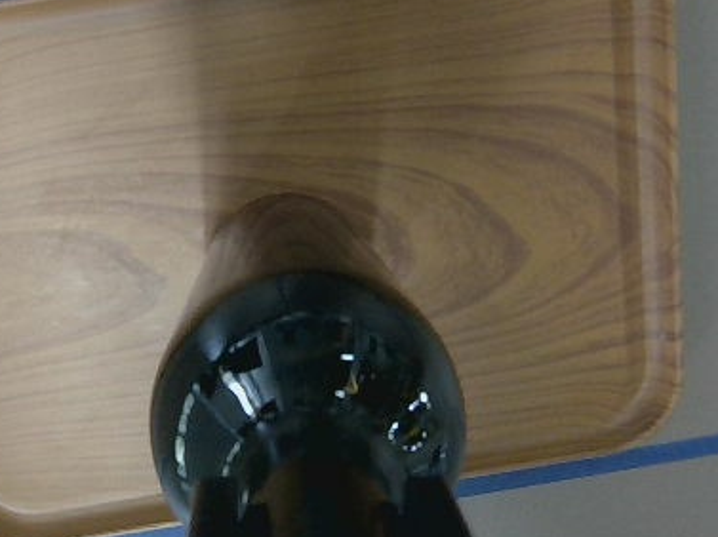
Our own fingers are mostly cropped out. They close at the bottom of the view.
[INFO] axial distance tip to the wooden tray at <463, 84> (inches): 7.4
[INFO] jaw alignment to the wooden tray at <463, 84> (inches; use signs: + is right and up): 2.7, 3.5
